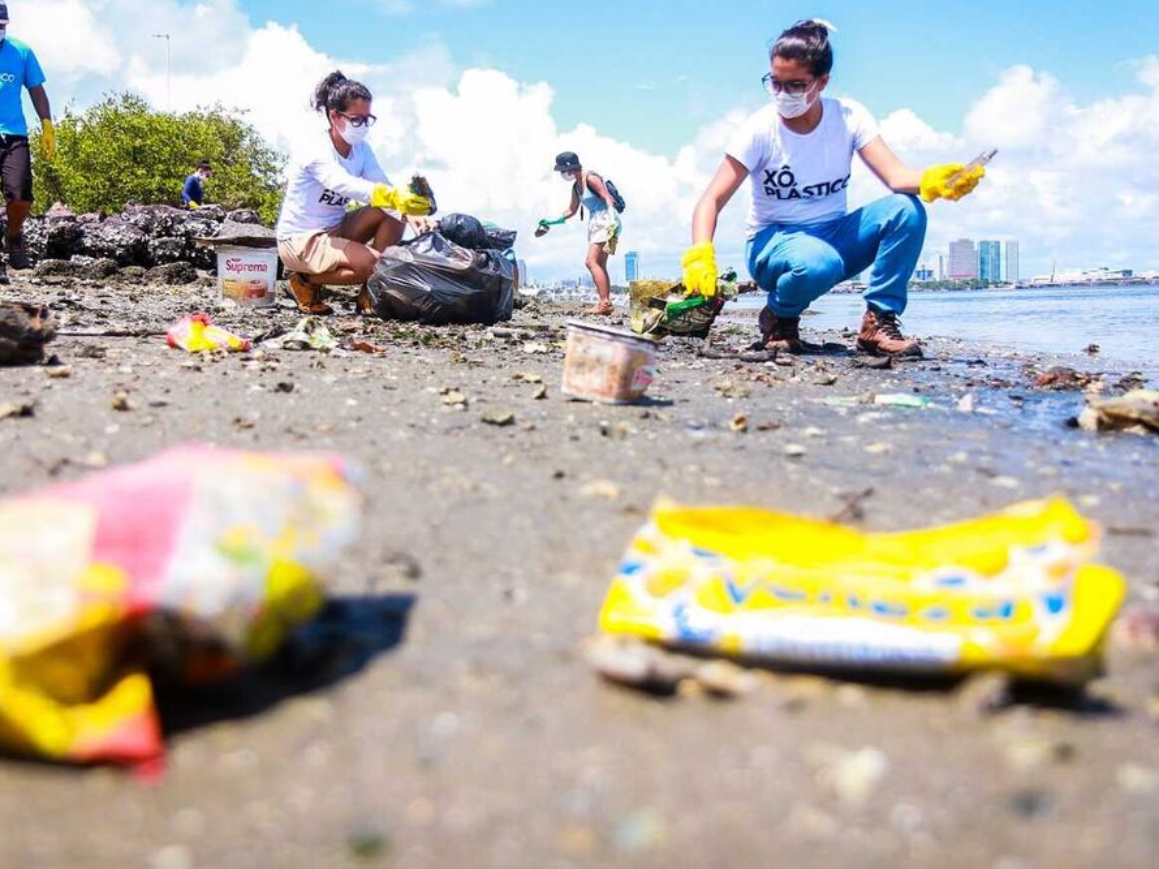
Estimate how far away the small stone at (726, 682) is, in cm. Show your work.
Edges: (695, 670), (756, 690)
Actual span ≈ 10.3 cm
Span in pixels = √((756 − 695)² + (690 − 670)²) = 64 px
Focal length ≈ 900 px
Distance from the camera = focal length × actual span / span in pixels = 900 × 10.3 / 64 = 144.8 cm
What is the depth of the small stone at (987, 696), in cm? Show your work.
Edges: (956, 694), (1011, 694)
Actual span ≈ 8.3 cm
Span in pixels = 1011 − 956 = 55 px
Distance from the camera = focal length × actual span / span in pixels = 900 × 8.3 / 55 = 135.8 cm
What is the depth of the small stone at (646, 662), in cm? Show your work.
Edges: (584, 649), (690, 678)
Actual span ≈ 17.9 cm
Span in pixels = √((690 − 584)² + (678 − 649)²) = 110 px
Distance from the camera = focal length × actual span / span in pixels = 900 × 17.9 / 110 = 146.5 cm
